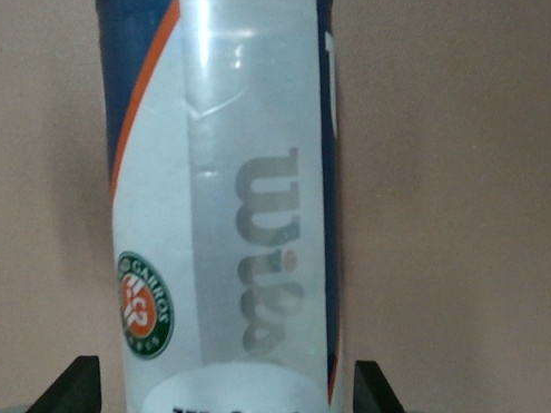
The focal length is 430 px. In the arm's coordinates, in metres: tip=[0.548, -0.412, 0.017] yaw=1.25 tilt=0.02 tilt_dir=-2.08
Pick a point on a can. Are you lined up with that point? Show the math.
Can: at (218, 39)
Going straight down, the gripper lands at: (228, 385)
Gap right in the picture ≈ 0.004 m
Gap up in the picture ≈ 0.112 m
Picture right, in the arm's axes = (cos(yaw), sin(yaw)) = (cos(1.25), sin(1.25)) = (0.315, 0.949)
Picture up, in the arm's axes = (-sin(yaw), cos(yaw)) = (-0.949, 0.315)
Move = gap right · picture right + gap up · picture up = 0.004 · (0.315, 0.949) + 0.112 · (-0.949, 0.315) = (-0.105, 0.039) m
Goal = tip + move = (0.548, -0.412) + (-0.105, 0.039) = (0.443, -0.373) m
Length of the move = √((-0.105)² + 0.039²) = 0.112 m
Lined up (within 0.02 m)? 0.112 ≥ 0.02, so no
